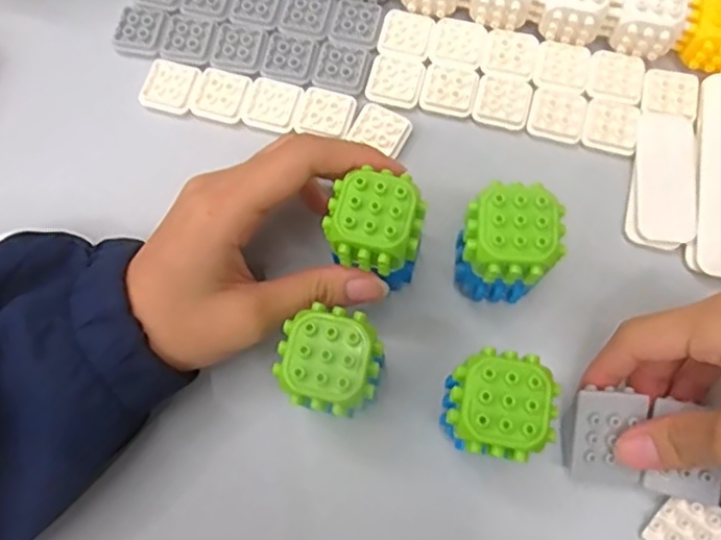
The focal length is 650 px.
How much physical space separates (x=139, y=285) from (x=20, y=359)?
0.169ft

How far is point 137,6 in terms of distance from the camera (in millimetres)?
352

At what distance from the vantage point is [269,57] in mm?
342

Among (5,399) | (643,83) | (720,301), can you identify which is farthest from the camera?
(643,83)

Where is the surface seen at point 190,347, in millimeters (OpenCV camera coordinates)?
(-68, 31, 264)

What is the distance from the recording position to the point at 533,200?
0.244 meters

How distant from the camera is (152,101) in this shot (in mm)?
339

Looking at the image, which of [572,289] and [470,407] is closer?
[470,407]

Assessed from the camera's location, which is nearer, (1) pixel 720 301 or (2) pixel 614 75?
(1) pixel 720 301

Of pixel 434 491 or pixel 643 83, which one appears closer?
pixel 434 491

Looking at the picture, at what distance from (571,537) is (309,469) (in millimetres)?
117

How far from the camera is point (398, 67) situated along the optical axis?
0.337m

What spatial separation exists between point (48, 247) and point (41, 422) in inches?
3.32

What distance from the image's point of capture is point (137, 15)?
0.350 metres

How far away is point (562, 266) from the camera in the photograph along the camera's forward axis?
31.8 cm

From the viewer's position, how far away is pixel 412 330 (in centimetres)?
30.9

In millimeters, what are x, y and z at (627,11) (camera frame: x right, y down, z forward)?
(132, -128, 313)

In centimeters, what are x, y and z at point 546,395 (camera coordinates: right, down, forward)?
(6.5, 4.3, 22.8)

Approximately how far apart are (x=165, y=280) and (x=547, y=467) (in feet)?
0.596

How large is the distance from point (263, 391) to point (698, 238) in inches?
8.50

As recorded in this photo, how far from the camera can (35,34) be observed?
359 mm

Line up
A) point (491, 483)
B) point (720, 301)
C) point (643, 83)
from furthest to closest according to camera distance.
point (643, 83) → point (491, 483) → point (720, 301)

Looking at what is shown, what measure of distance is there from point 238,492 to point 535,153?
216mm
